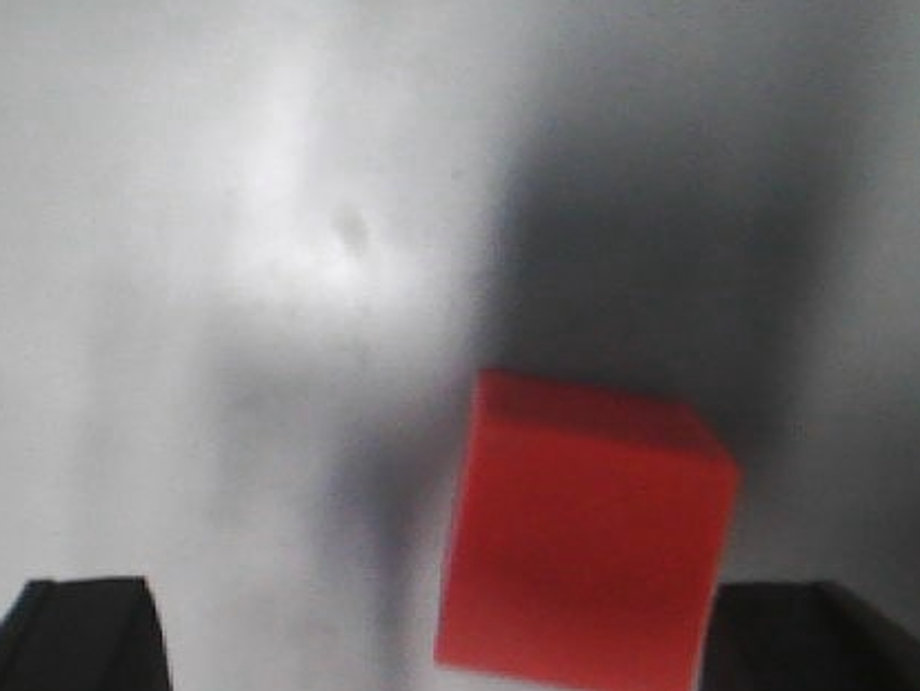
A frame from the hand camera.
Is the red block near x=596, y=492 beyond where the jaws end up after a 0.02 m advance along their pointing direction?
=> Yes
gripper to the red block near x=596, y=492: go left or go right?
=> Right
